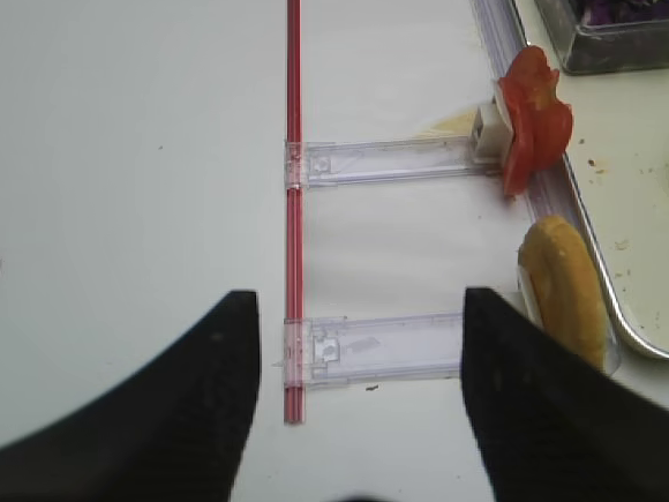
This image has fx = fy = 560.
Q1. In the direction the gripper is pointing, how far off is the tray stand tomato slices @ [532, 120] (mm)?
A1. 254

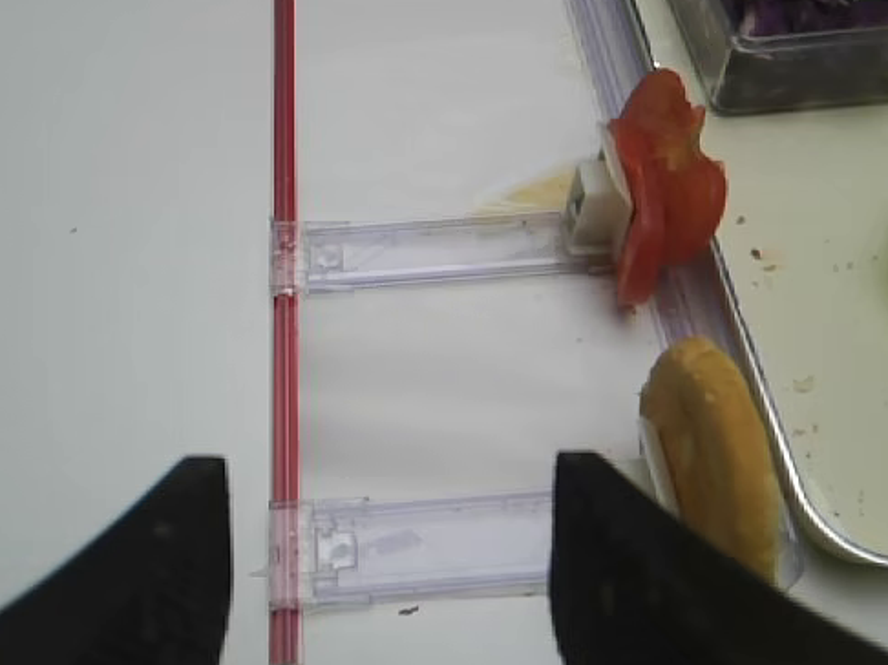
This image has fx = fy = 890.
Q2. In the direction the gripper is pointing, how far off is the tomato slices @ [662, 189] (mm)?
A2. 253

